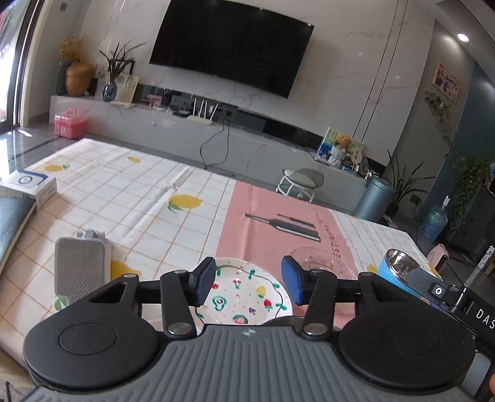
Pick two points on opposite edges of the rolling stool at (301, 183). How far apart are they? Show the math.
Real size ≈ 26.7 cm
Opposite edges: (281, 178), (317, 187)
Size in pixels = √((317 − 281)² + (187 − 178)²) = 37 px
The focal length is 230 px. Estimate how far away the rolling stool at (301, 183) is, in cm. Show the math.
Depth = focal length × real size / size in pixels = 230 × 26.7 / 37 = 166.0 cm
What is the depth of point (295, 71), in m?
1.56
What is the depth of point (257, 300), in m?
0.31
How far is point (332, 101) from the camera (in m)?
1.74
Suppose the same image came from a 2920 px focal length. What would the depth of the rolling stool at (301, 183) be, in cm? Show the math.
Depth = focal length × real size / size in pixels = 2920 × 26.7 / 37 = 2107.1 cm
